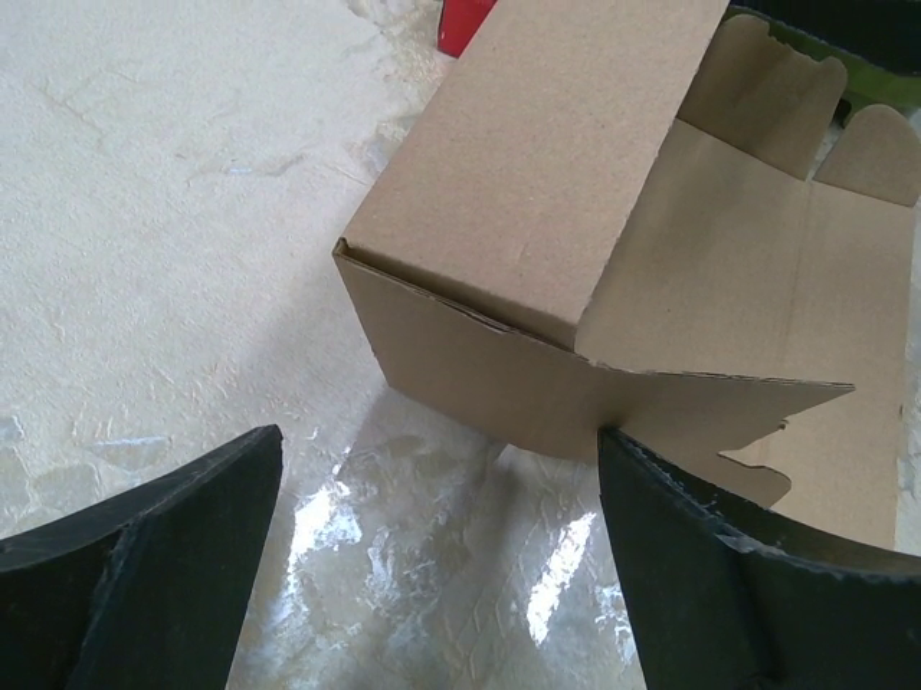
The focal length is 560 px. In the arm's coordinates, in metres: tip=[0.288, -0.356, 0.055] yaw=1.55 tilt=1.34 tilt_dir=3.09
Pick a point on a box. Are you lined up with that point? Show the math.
Box: at (586, 247)
Going straight down, the gripper lands at: (422, 484)
Error right in the picture ≈ 0.019 m
Error up in the picture ≈ 0.015 m
Picture right, in the arm's axes = (cos(yaw), sin(yaw)) = (cos(1.55), sin(1.55)) = (0.021, 1.000)
Picture up, in the arm's axes = (-sin(yaw), cos(yaw)) = (-1.000, 0.021)
Move = error right × picture right + error up × picture up = 0.019 × (0.021, 1.000) + 0.015 × (-1.000, 0.021) = (-0.015, 0.019) m
New position = tip + move = (0.288, -0.356) + (-0.015, 0.019) = (0.273, -0.337) m
Length of the move = √((-0.015)² + 0.019²) = 0.024 m
Lined up (within 0.02 m)? 0.024 ≥ 0.02, so no
